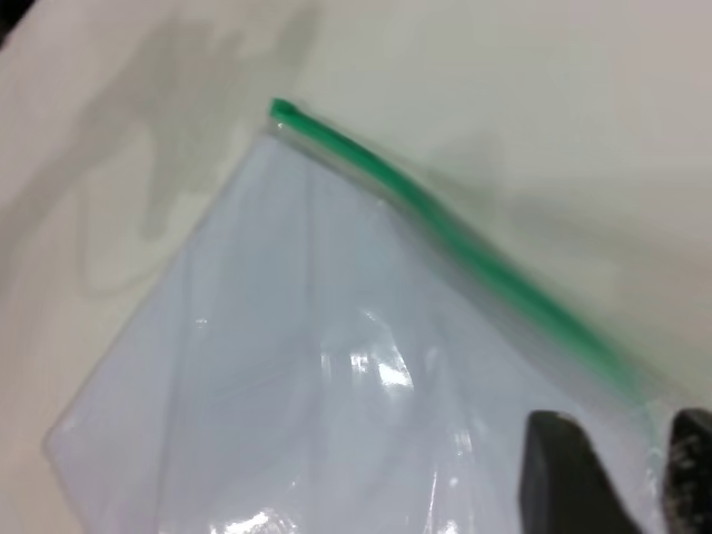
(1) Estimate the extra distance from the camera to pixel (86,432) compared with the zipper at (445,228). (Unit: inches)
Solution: About 3.8 inches.
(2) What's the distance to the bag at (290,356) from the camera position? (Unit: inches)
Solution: About 12.0 inches.
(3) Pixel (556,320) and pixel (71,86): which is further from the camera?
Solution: Pixel (71,86).
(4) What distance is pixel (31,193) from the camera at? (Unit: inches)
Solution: About 20.6 inches.
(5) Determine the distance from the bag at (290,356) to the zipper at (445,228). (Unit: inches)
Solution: About 3.6 inches.
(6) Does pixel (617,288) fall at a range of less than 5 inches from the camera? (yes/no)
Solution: No.
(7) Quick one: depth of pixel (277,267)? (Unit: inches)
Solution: About 13.1 inches.
